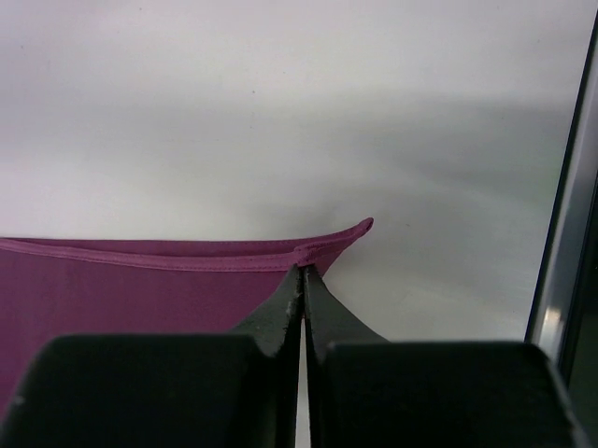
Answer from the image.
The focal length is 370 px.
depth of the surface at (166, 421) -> around 0.030 m
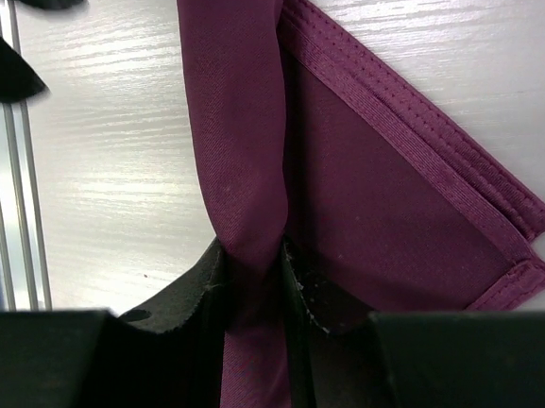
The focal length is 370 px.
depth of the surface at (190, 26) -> around 0.122 m
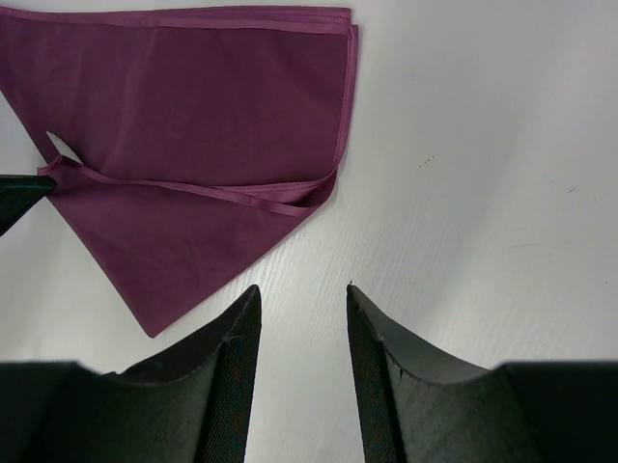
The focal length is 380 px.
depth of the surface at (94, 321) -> around 0.430 m
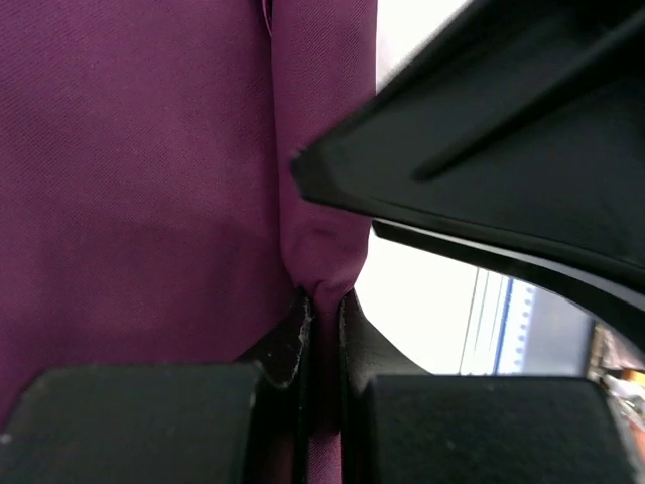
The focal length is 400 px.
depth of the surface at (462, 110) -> around 0.082 m
